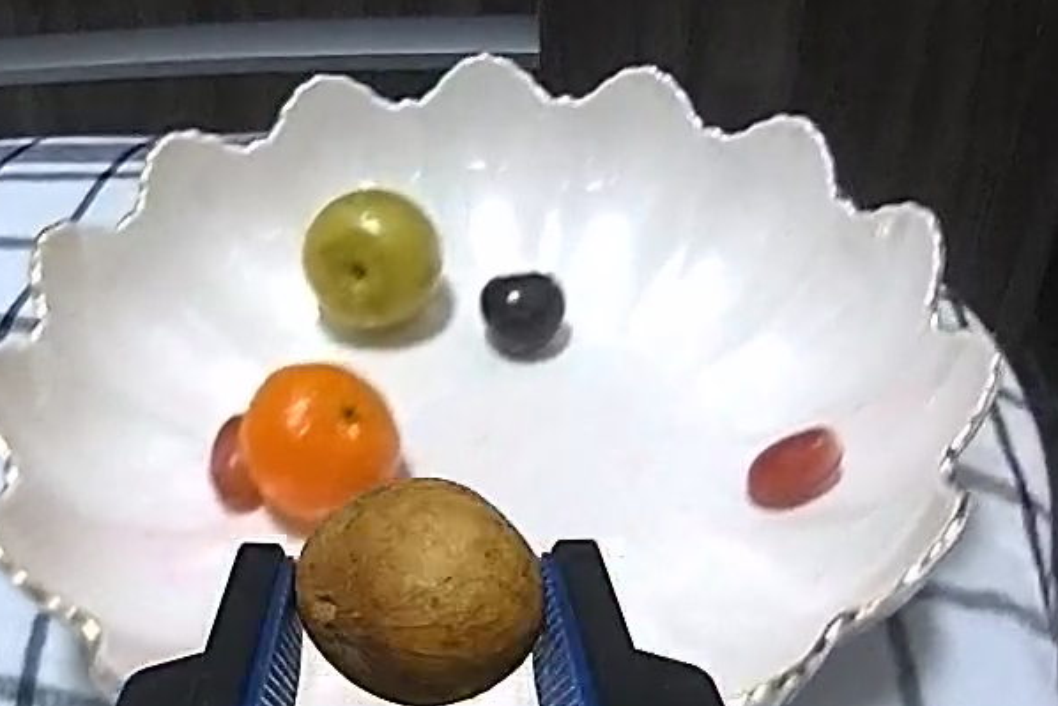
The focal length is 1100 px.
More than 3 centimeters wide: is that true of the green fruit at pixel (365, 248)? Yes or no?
yes
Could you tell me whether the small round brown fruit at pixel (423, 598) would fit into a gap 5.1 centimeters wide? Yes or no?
yes
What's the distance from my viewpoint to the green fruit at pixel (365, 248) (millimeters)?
363 millimeters
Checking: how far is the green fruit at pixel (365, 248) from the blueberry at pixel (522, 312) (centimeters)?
5.6 centimeters
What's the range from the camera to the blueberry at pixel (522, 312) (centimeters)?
36.1 centimeters
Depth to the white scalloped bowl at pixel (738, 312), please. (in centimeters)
35.8 centimeters
